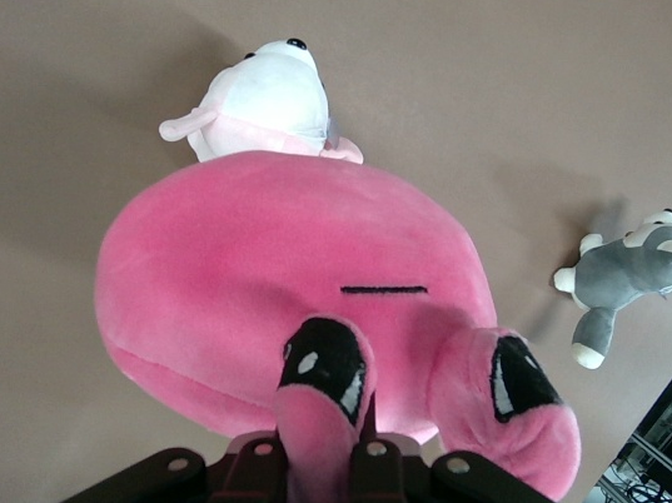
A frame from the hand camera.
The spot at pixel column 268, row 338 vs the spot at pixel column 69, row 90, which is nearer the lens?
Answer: the spot at pixel column 268, row 338
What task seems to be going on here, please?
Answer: Possibly picking up stuffed toys
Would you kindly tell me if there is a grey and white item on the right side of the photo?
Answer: Yes, there is.
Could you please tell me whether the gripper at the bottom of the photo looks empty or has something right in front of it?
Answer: Something right in front of it
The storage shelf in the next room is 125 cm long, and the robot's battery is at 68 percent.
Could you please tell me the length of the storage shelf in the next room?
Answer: 125 cm
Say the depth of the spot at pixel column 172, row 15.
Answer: 18.1 in
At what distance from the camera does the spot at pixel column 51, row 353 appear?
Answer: 21.2 in
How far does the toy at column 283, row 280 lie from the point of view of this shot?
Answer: 7.3 in
